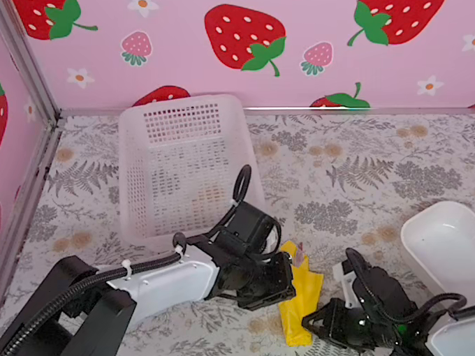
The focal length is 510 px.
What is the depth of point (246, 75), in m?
1.192
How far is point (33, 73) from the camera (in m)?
1.159
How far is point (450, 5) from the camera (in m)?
1.070
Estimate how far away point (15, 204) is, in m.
1.123
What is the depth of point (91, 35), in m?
1.112
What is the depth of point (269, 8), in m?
1.068
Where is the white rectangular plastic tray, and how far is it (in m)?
(442, 243), 1.007 m
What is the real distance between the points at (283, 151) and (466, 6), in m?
0.497
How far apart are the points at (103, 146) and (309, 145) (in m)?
0.476
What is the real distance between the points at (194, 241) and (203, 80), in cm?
61.1
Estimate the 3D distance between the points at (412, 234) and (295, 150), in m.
0.334
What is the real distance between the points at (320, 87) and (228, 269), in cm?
65.6
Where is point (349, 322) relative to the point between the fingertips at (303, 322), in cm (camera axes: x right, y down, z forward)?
6.6, -2.9, -9.4
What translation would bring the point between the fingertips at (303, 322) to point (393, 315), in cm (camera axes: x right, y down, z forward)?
11.5, -6.7, -18.0
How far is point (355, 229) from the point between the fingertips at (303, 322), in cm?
22.7
